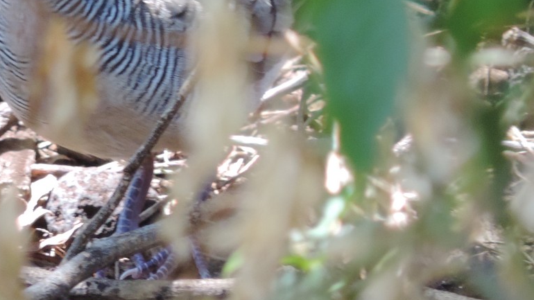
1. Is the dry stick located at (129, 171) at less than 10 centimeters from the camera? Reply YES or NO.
NO
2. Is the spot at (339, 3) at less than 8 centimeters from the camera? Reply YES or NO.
NO
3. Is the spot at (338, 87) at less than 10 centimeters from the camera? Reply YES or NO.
NO
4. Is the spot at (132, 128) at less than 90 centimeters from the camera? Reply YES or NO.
YES
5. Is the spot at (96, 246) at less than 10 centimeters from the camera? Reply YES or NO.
NO
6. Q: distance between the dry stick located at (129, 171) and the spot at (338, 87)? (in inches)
Around 5.0 inches.
